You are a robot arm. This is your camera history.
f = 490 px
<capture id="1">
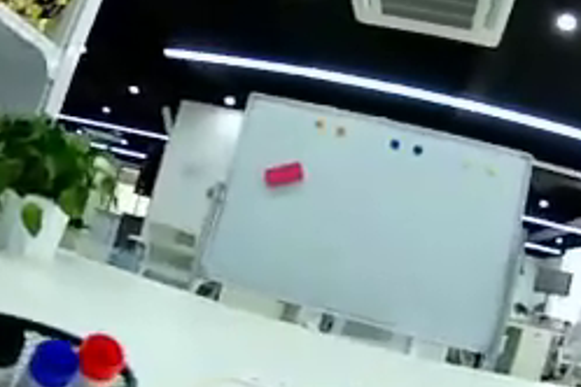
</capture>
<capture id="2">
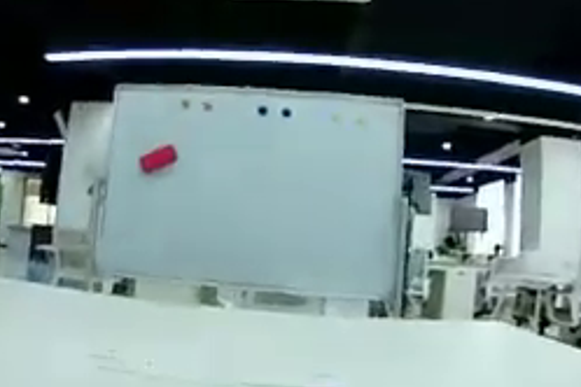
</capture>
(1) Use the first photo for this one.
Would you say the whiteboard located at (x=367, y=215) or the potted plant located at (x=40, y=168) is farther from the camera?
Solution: whiteboard
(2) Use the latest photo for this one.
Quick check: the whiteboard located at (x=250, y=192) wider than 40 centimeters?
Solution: Yes.
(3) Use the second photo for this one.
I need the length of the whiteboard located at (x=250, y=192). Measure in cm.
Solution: 90.7
